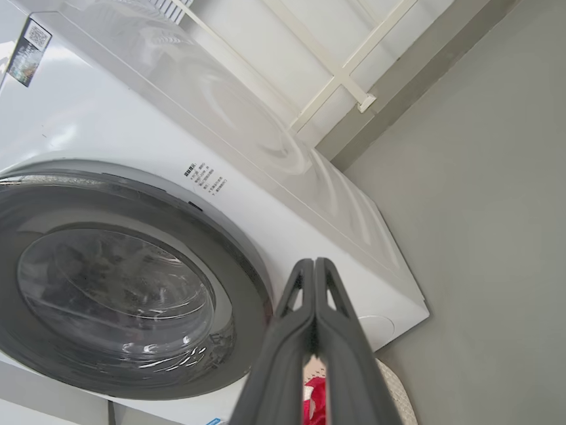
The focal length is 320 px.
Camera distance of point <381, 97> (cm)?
Around 129.2 centimeters.
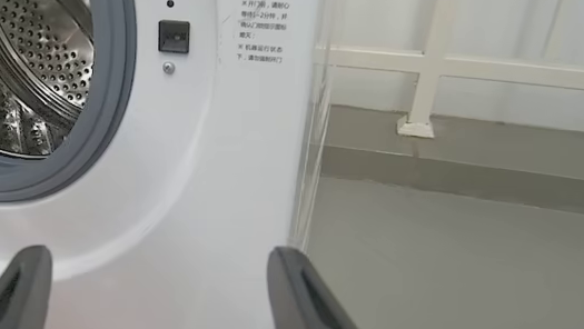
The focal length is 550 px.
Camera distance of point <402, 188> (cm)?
Around 133.3 centimeters.
